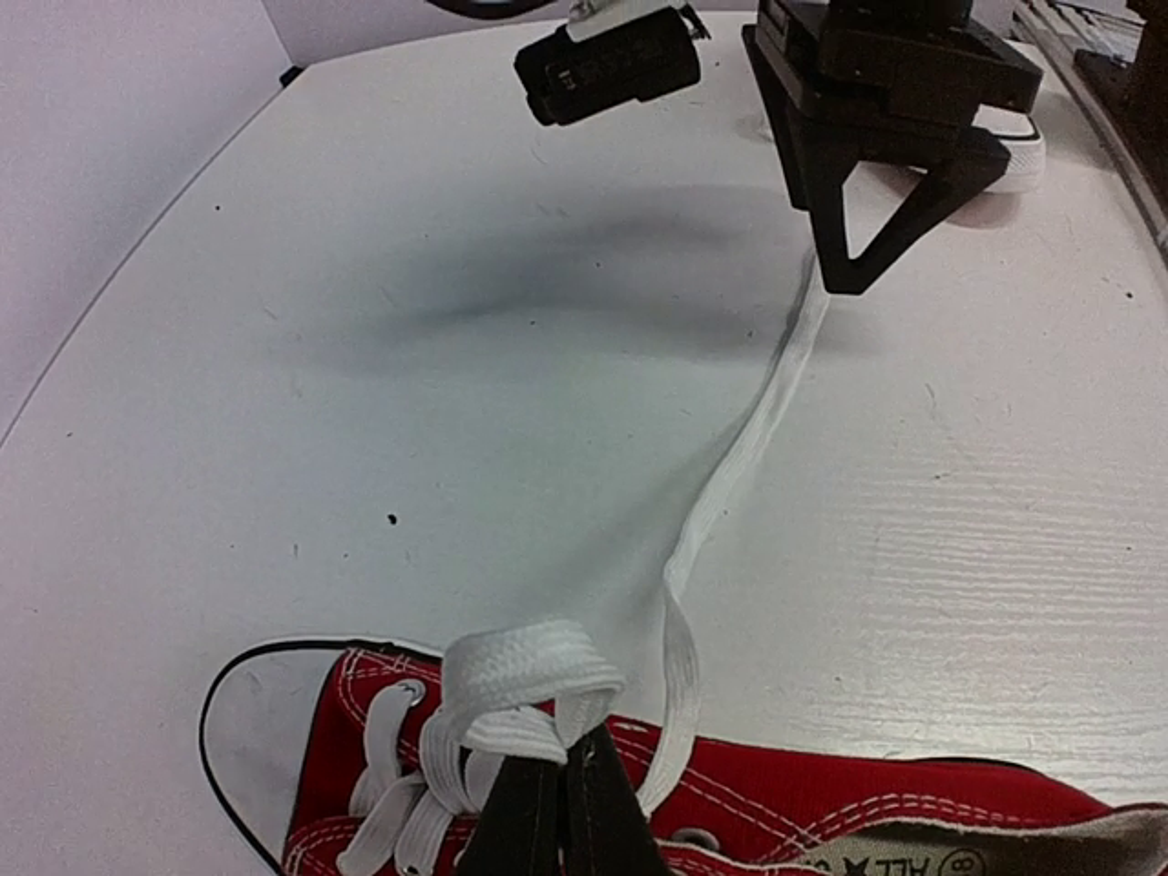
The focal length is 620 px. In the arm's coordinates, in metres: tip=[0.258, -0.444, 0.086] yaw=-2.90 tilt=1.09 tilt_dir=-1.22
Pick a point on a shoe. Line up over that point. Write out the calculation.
Shoe: at (285, 738)
Where the gripper would land: (570, 741)
Gap right in the image ≈ -0.084 m
Gap up in the image ≈ 0.002 m
Image right, in the arm's axes = (cos(yaw), sin(yaw)) = (cos(-2.90), sin(-2.90)) = (-0.971, -0.239)
Image up, in the arm's axes = (-sin(yaw), cos(yaw)) = (0.239, -0.971)
Move = gap right × image right + gap up × image up = -0.084 × (-0.971, -0.239) + 0.002 × (0.239, -0.971) = (0.082, 0.018) m
New position = tip + move = (0.258, -0.444) + (0.082, 0.018) = (0.340, -0.426) m
Length of the move = √(0.082² + 0.018²) = 0.084 m
Lined up to begin with (within 0.02 m)? 0.084 ≥ 0.02, so no
